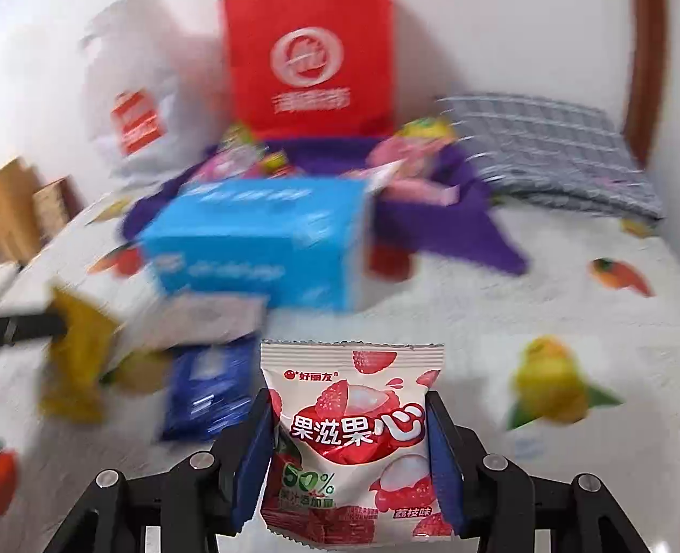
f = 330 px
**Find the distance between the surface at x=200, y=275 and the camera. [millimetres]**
Approximately 215 millimetres.

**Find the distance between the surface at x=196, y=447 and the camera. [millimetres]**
Approximately 137 millimetres.

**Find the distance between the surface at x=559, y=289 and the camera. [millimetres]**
Approximately 219 millimetres.

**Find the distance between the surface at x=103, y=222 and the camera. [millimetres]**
Approximately 378 millimetres.

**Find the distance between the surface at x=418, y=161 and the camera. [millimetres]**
Approximately 311 millimetres.

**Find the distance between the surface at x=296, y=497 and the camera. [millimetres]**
Approximately 87 millimetres.

